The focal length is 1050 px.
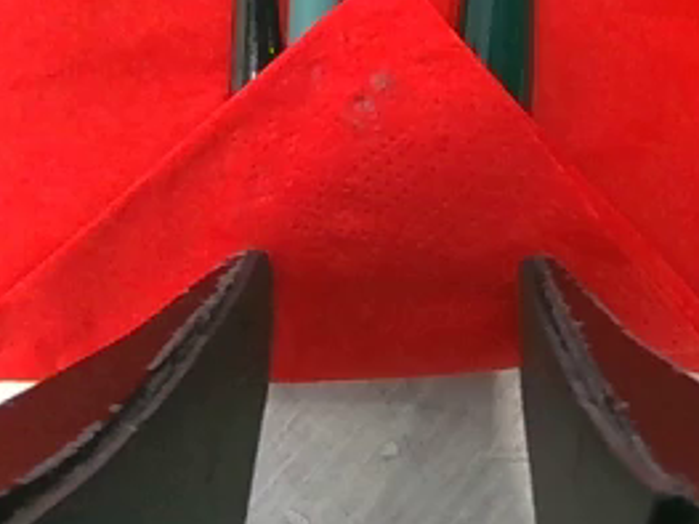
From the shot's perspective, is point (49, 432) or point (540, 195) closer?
point (49, 432)

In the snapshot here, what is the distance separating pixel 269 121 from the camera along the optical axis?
0.502ft

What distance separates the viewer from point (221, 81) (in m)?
0.168

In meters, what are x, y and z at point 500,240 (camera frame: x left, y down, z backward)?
(-0.022, -0.003, -0.153)

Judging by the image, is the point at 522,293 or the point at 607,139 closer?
the point at 522,293

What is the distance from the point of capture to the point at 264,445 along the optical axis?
16.9cm

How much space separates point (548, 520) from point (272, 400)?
0.198 ft

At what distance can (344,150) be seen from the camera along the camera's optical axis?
0.152 m

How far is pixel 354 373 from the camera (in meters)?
0.162

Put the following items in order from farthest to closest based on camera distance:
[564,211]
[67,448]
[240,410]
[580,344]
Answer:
[564,211], [240,410], [580,344], [67,448]

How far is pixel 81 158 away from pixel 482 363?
70 mm

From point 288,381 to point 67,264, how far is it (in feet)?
0.122

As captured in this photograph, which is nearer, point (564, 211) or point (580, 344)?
point (580, 344)

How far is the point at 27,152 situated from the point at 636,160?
98 mm

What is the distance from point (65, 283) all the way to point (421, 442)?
0.060 meters

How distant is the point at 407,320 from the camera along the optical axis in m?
0.158

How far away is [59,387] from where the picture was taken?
98 millimetres

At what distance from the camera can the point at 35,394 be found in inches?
3.82

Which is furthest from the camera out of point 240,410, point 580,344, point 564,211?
point 564,211

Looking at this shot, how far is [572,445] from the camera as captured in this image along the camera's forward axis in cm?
9.8

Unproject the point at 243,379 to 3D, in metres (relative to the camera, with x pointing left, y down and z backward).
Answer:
(0.013, 0.014, -0.132)

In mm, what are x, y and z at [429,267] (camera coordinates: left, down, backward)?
(-12, 1, -154)
